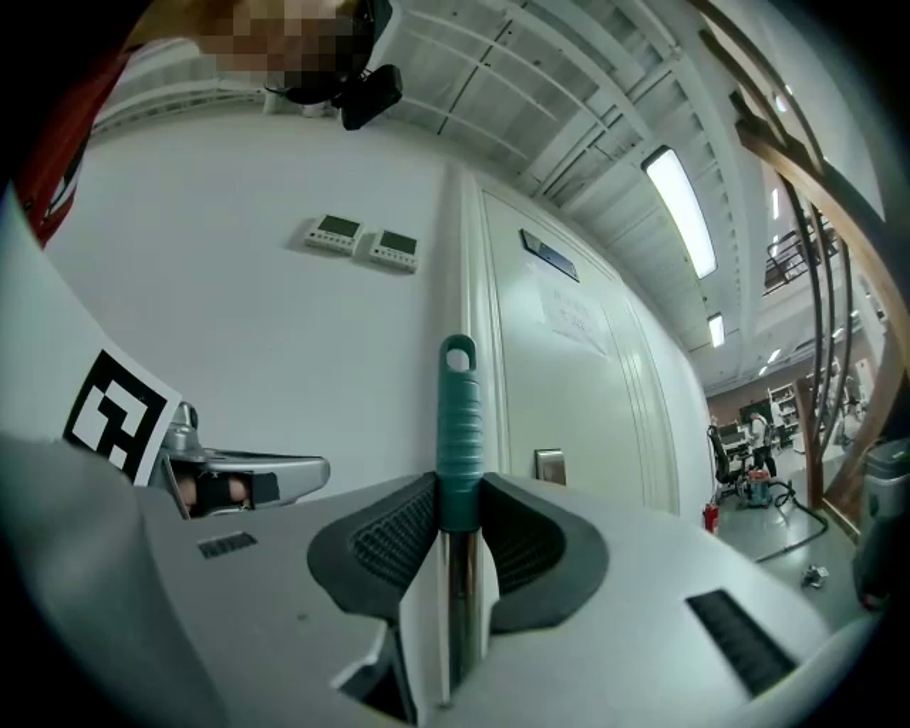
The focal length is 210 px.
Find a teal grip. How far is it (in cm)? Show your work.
Position in the image: (459, 425)
Edge pixels: (437, 432), (482, 432)
Apparent span = 482 - 437 = 45 px
True span: about 2.2 cm
Depth = focal length * true span / apparent span = 210 * 2.2 / 45 = 10.3 cm
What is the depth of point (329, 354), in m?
0.26
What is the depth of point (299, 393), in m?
0.23
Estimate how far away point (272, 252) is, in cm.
25.8
